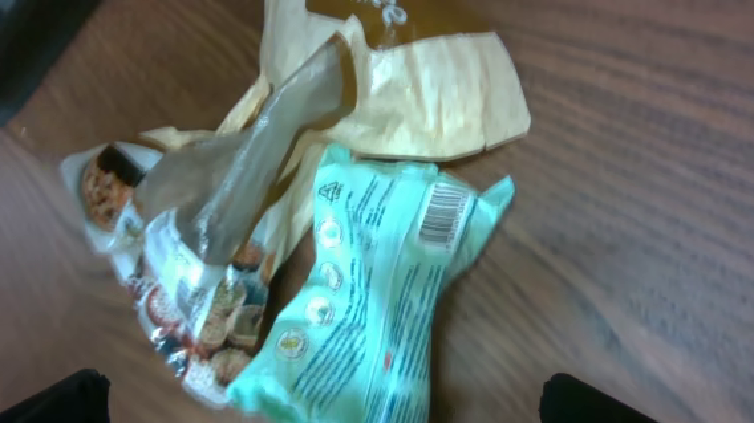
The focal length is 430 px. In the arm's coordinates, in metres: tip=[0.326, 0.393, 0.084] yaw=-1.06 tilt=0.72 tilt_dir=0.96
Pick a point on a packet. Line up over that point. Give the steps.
Packet: pixel (380, 305)
Spot straight below the gripper: (396, 371)
Gap right in the image ~ -0.007 m
Gap up in the image ~ 0.023 m
Image right, in the arm's axes = (cos(yaw), sin(yaw)) = (cos(-1.06), sin(-1.06)) = (0.489, -0.872)
Image up, in the arm's axes = (-sin(yaw), cos(yaw)) = (0.872, 0.489)
Move = gap right * image right + gap up * image up = -0.007 * (0.489, -0.872) + 0.023 * (0.872, 0.489) = (0.017, 0.017) m
Target = tip + move = (0.326, 0.393) + (0.017, 0.017) = (0.343, 0.410) m
Length of the move = sqrt(0.017**2 + 0.017**2) = 0.024 m
Lined up already (within 0.02 m)? 0.024 >= 0.02, so no
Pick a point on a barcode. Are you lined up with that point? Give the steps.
Barcode: pixel (445, 211)
Spot straight below the gripper: (396, 371)
Gap right in the image ~ 0.018 m
Gap up in the image ~ 0.057 m
Image right, in the arm's axes = (cos(yaw), sin(yaw)) = (cos(-1.06), sin(-1.06)) = (0.489, -0.872)
Image up, in the arm's axes = (-sin(yaw), cos(yaw)) = (0.872, 0.489)
Move = gap right * image right + gap up * image up = 0.018 * (0.489, -0.872) + 0.057 * (0.872, 0.489) = (0.059, 0.012) m
Target = tip + move = (0.326, 0.393) + (0.059, 0.012) = (0.385, 0.405) m
Length of the move = sqrt(0.059**2 + 0.012**2) = 0.060 m
Lined up (within 0.02 m)? 0.060 >= 0.02, so no
